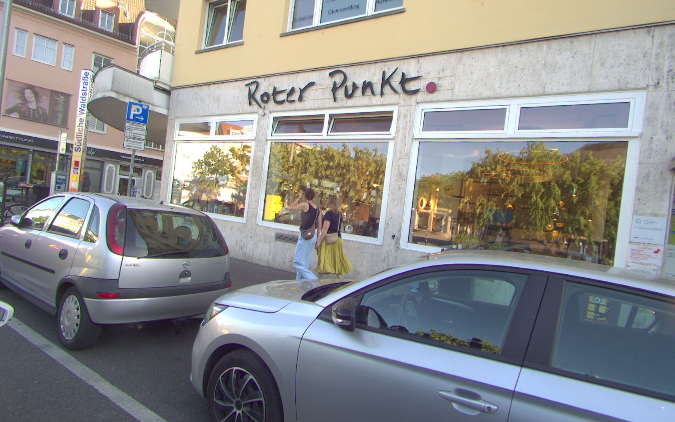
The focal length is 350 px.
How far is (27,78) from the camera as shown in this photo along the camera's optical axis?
21118mm

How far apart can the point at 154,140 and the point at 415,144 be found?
43.8 feet

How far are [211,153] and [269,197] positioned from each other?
3.98 meters

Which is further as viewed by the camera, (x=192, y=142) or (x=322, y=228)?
(x=192, y=142)

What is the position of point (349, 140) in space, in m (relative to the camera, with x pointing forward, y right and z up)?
(7.08, 0.21, 1.58)

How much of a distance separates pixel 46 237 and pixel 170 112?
24.7ft

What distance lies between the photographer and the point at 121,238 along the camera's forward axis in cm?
327

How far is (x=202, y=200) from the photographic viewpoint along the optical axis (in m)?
9.59

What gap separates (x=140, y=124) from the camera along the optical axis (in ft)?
24.8

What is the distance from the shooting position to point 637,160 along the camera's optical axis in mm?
4801

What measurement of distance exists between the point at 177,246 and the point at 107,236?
2.03 feet

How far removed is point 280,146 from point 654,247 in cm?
720

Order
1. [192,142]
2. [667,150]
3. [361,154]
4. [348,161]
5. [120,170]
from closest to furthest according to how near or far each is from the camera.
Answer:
[667,150], [192,142], [361,154], [348,161], [120,170]

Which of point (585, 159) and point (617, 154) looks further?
point (585, 159)

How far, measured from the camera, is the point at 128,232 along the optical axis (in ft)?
10.8

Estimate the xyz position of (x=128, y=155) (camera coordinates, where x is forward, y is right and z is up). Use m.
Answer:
(24.58, -14.96, 4.43)

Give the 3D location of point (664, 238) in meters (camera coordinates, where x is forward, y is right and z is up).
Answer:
(4.57, 4.29, -0.23)

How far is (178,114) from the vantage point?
32.8 ft

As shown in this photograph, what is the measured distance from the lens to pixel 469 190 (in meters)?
19.1

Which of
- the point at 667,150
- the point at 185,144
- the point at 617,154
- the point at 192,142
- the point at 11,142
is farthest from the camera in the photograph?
the point at 11,142

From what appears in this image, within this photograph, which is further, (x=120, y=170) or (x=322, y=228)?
(x=120, y=170)

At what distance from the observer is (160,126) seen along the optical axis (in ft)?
38.7

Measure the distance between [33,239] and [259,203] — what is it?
4751mm
